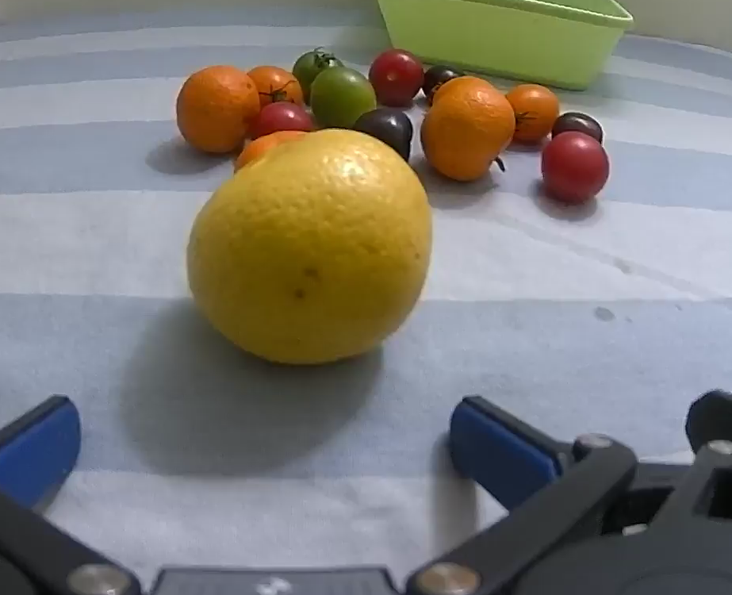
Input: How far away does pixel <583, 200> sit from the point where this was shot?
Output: 238 millimetres
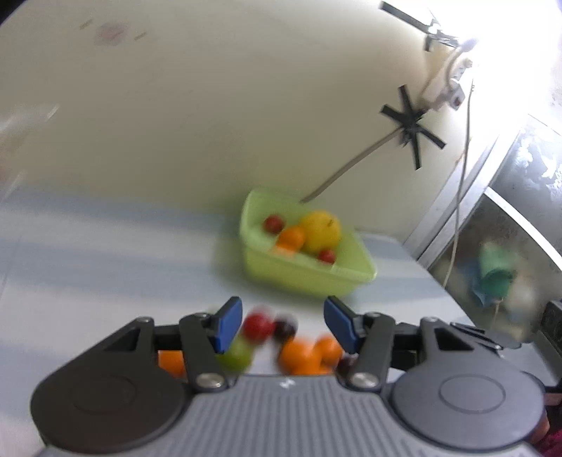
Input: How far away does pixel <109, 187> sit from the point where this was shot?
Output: 294 millimetres
